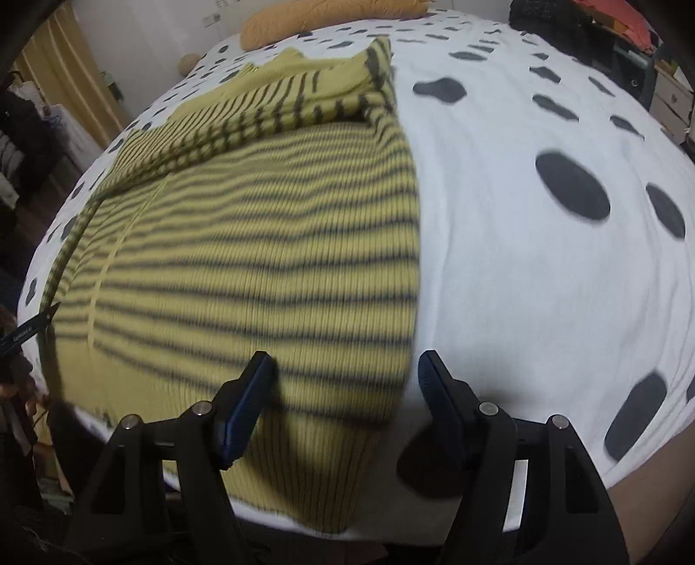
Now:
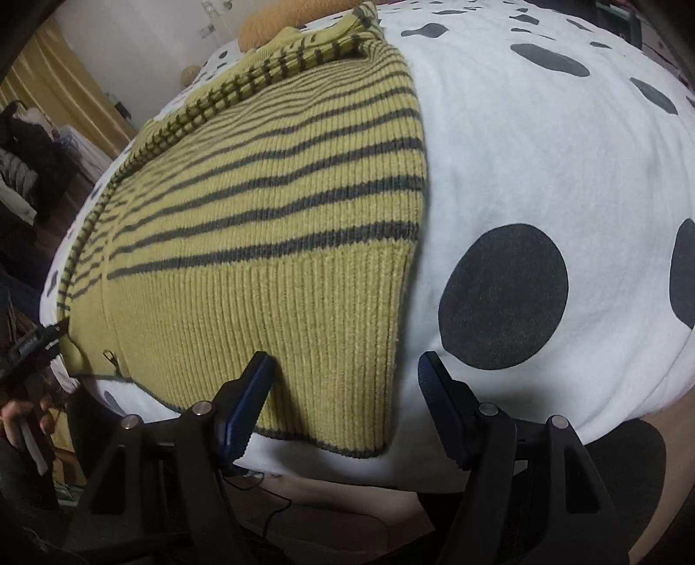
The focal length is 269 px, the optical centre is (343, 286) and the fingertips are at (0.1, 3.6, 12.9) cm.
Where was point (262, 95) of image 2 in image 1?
[251, 154]
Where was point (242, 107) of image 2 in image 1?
[230, 162]
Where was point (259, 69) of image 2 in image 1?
[250, 118]
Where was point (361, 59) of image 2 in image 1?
[365, 129]
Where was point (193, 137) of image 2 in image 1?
[178, 182]
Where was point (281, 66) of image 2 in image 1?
[275, 120]
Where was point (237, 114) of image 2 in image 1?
[225, 168]
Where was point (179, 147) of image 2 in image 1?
[163, 187]
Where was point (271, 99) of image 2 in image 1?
[260, 165]
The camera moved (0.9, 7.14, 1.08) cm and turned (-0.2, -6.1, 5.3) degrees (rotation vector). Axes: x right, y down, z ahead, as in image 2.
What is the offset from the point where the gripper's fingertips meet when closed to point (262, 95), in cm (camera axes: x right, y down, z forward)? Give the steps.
Match in image 1: (251, 154)
Lens distortion: too large to triangulate
Depth by eye ≈ 19.6 cm
Right of the camera ≈ -7.7 cm
Down from the camera ≈ -17.9 cm
Offset = (right, down, depth) - fingertips = (-7.7, -17.9, 19.6) - (0.1, 3.6, 12.9) = (-7.8, -21.5, 6.7) cm
Would closing now pinch that exact spot? no
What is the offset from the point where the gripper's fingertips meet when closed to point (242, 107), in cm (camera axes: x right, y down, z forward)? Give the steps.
Match in image 1: (230, 162)
Lens distortion: too large to triangulate
Depth by eye ≈ 20.1 cm
Right of the camera ≈ -9.7 cm
Down from the camera ≈ -17.0 cm
Offset = (right, down, depth) - fingertips = (-9.7, -17.0, 20.1) - (0.1, 3.6, 12.9) = (-9.8, -20.6, 7.2) cm
Would closing now pinch that exact spot? no
